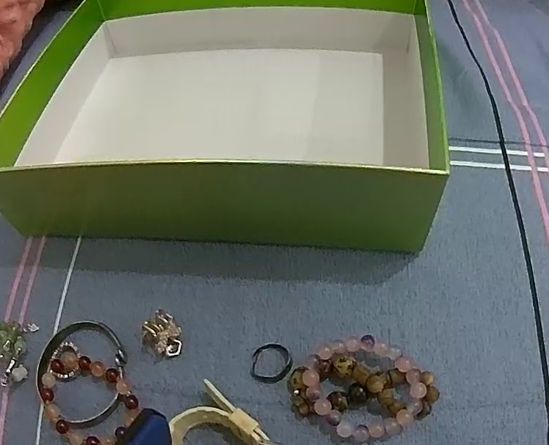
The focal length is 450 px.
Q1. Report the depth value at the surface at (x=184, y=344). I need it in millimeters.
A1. 237 mm

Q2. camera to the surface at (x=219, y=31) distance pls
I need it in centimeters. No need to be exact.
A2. 36 cm

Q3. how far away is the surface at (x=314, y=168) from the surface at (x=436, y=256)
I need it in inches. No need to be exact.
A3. 4 in

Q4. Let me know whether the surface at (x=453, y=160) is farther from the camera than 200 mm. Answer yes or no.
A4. yes

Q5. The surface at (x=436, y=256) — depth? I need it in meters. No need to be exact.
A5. 0.25 m

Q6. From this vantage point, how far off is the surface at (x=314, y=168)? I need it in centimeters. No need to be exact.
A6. 20 cm

